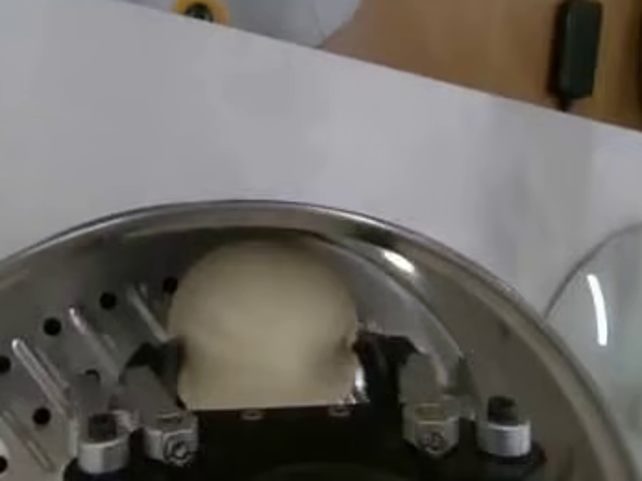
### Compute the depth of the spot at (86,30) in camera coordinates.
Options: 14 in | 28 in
14 in

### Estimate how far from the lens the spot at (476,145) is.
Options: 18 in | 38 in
18 in

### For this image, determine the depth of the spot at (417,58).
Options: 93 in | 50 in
50 in

